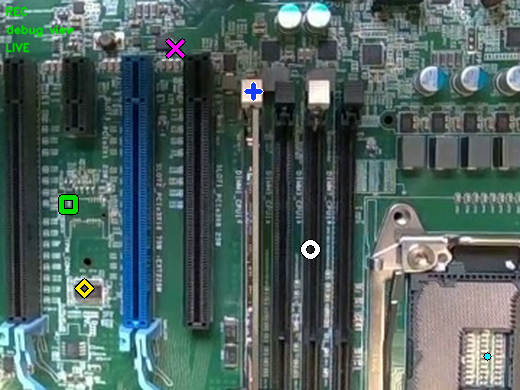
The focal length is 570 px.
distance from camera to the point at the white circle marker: 0.194 meters
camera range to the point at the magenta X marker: 0.193 meters
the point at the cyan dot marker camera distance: 0.195 meters
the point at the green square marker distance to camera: 0.195 meters
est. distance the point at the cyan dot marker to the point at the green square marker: 0.151 meters
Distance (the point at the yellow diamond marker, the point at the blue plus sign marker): 0.090 meters
